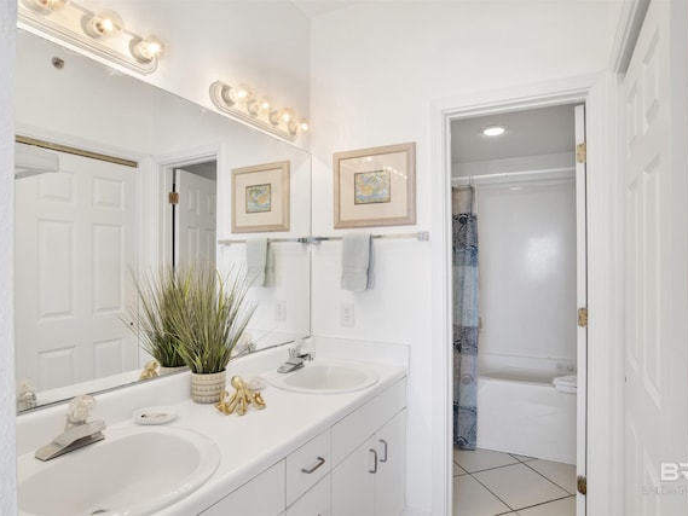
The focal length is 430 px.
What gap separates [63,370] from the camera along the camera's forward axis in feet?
4.23

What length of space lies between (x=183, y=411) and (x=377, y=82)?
176 cm

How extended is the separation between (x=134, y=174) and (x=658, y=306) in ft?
5.29

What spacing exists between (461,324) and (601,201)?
1.74 m

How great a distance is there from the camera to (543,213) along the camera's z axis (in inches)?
148

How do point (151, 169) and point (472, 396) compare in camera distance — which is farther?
point (472, 396)

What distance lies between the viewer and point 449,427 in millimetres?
2060

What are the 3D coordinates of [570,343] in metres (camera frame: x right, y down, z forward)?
(1.98, 0.75, 3.68)

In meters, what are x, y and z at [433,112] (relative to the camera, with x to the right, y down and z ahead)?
(0.43, -0.70, 2.05)

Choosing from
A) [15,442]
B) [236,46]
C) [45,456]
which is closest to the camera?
[15,442]

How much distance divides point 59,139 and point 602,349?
6.85 feet

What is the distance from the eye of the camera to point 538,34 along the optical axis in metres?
1.85

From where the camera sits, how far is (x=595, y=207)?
1.74 m

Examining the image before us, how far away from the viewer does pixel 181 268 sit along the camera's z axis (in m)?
1.64

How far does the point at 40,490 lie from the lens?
1013mm

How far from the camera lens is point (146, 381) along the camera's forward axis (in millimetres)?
1481

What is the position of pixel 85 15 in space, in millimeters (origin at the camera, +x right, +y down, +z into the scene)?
(-784, -737, 1311)

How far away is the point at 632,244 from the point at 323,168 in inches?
59.0

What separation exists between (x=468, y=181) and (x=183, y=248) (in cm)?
245

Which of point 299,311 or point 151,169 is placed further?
point 299,311

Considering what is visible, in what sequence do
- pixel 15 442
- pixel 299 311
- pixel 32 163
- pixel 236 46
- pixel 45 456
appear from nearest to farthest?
pixel 15 442 < pixel 32 163 < pixel 45 456 < pixel 236 46 < pixel 299 311

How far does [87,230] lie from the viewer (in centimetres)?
135

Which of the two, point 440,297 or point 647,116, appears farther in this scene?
point 440,297
